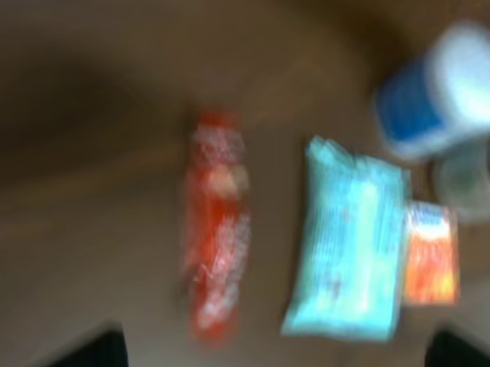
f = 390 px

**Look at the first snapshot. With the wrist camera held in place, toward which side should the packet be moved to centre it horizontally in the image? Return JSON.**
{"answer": "left"}

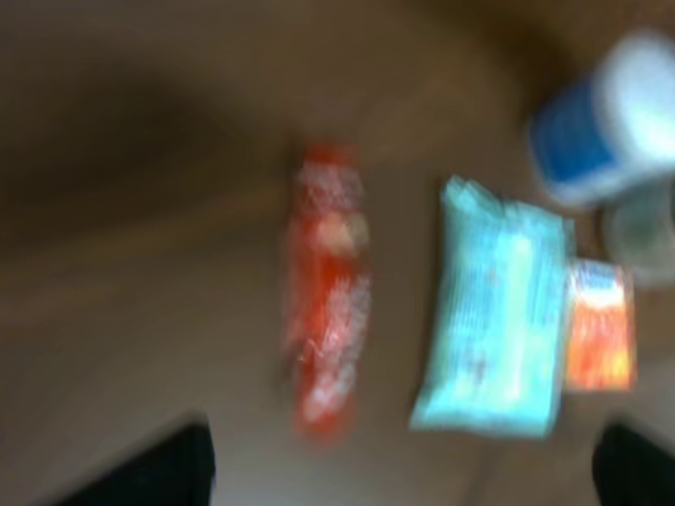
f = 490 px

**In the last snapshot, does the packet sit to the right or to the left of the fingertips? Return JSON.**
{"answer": "right"}

